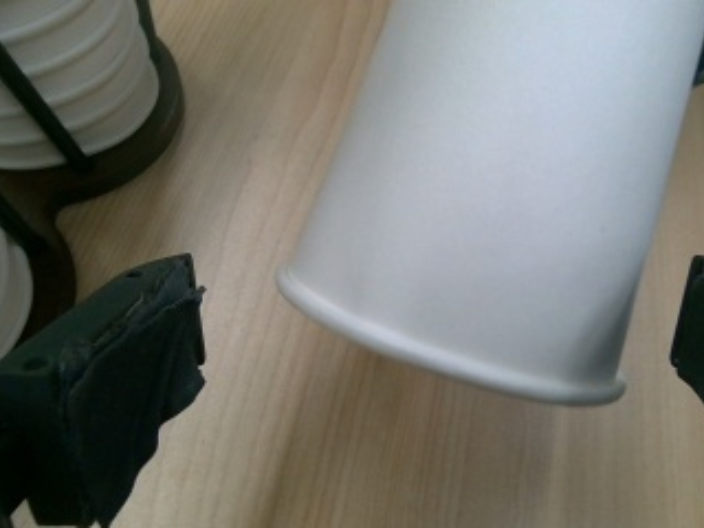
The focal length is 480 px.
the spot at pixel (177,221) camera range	20.6 centimeters
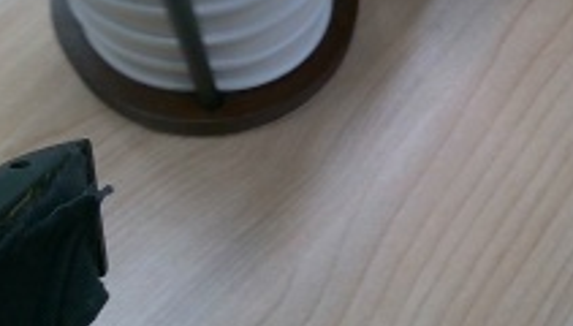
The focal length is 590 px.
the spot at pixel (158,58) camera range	17.5 centimeters
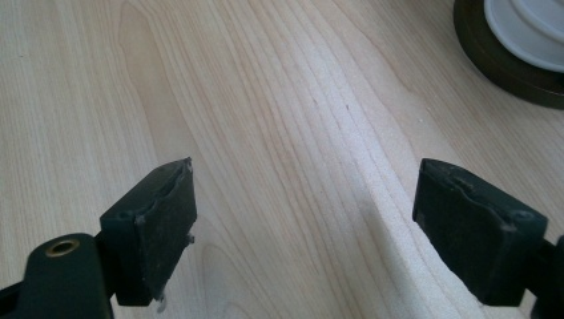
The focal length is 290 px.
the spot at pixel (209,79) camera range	16.9 centimeters
